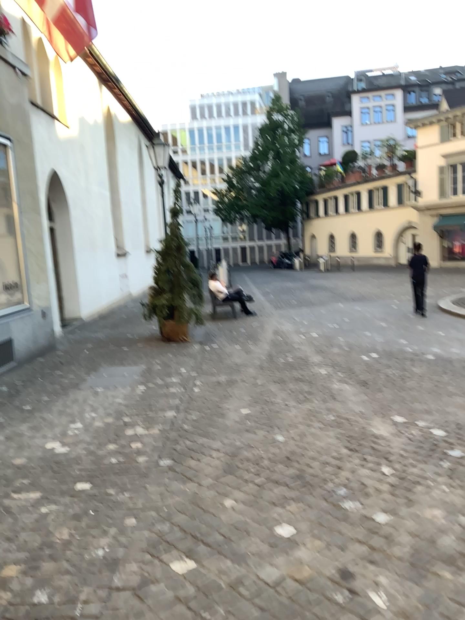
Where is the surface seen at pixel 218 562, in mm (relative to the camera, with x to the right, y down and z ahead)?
(-67, 1286, 2562)

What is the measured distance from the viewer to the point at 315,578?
2.36 meters

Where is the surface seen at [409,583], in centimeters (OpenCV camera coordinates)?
(78, 124, 227)

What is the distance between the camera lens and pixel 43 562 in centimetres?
265

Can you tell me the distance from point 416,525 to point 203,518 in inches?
46.9

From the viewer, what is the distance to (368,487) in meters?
3.29

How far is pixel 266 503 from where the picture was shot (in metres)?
3.18

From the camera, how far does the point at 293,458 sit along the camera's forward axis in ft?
12.8

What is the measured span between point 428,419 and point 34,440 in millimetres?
3541

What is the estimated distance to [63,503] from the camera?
11.0ft

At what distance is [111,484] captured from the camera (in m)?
3.62

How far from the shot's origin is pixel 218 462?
12.9 feet

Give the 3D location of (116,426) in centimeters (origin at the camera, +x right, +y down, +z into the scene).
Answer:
(-111, 119, 498)

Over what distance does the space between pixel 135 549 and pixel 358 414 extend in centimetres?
269

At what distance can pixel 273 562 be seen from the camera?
2527 millimetres
